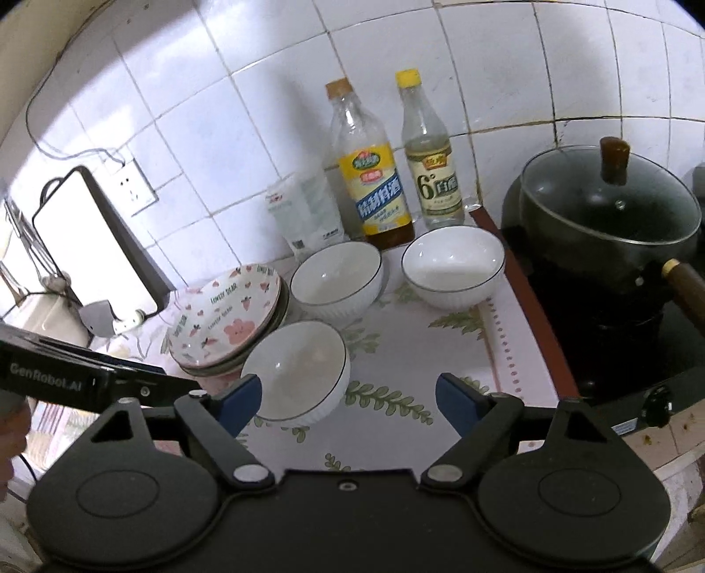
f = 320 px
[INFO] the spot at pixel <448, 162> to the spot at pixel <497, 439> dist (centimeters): 41.3
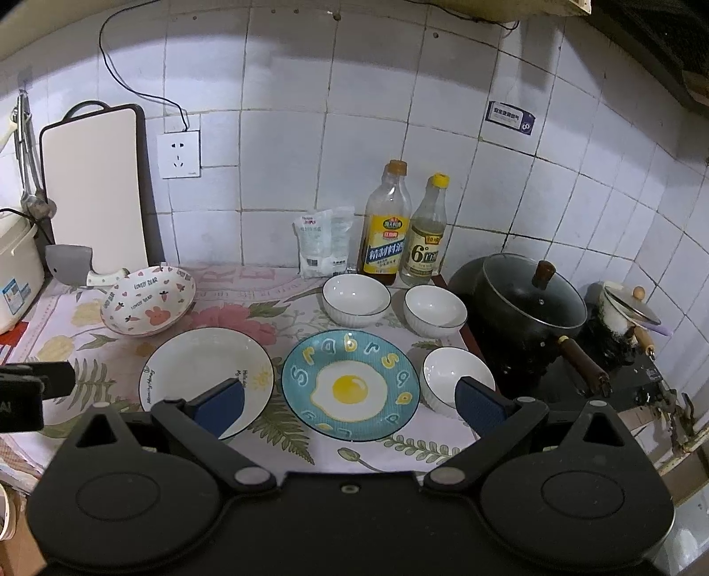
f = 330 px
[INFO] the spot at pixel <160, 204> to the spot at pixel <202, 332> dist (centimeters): 27.8
